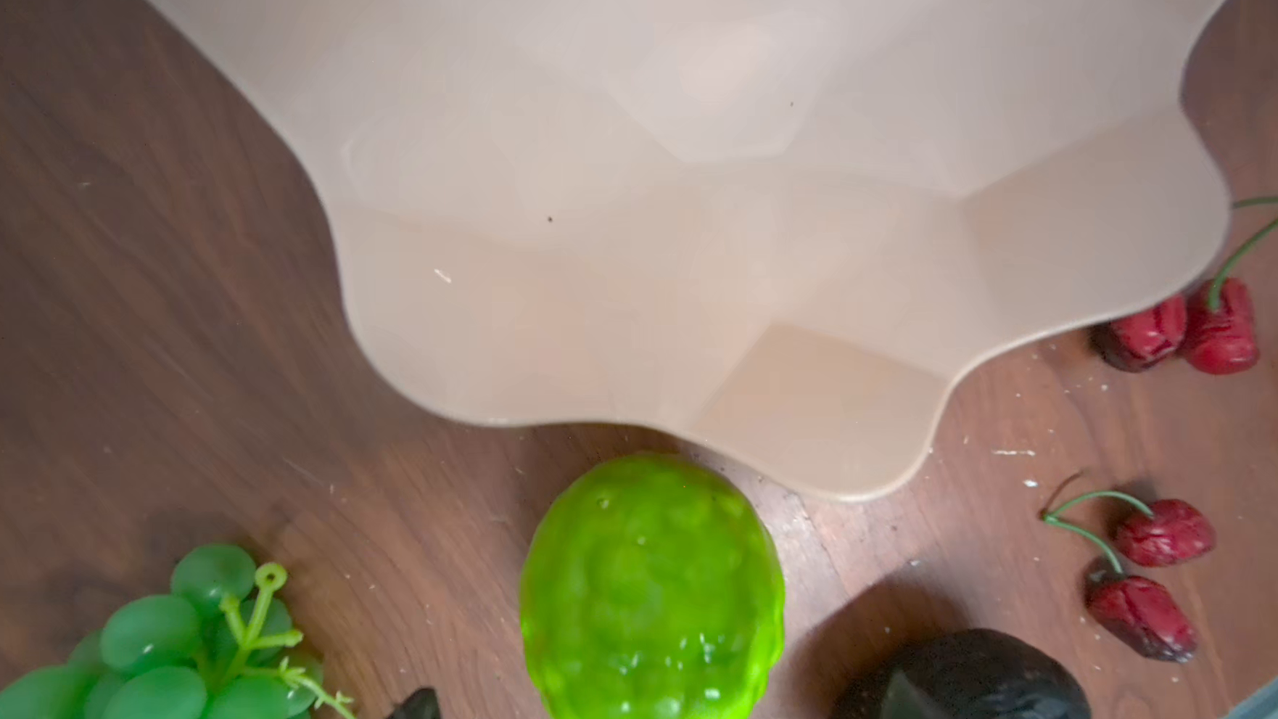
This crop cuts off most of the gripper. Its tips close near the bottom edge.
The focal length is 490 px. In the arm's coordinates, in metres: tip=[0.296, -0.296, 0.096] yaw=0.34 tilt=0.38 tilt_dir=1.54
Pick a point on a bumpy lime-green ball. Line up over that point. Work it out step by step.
Bumpy lime-green ball: at (650, 573)
Where the gripper would land: (650, 654)
Error right in the picture ≈ 0.001 m
Error up in the picture ≈ 0.017 m
Picture right, in the arm's axes = (cos(yaw), sin(yaw)) = (cos(0.34), sin(0.34)) = (0.943, 0.333)
Picture up, in the arm's axes = (-sin(yaw), cos(yaw)) = (-0.333, 0.943)
Move = error right × picture right + error up × picture up = 0.001 × (0.943, 0.333) + 0.017 × (-0.333, 0.943) = (-0.005, 0.016) m
Target = tip + move = (0.296, -0.296) + (-0.005, 0.016) = (0.291, -0.280) m
Length of the move = √((-0.005)² + 0.016²) = 0.017 m
Lined up to begin with (within 0.02 m)? 0.017 < 0.02, so yes
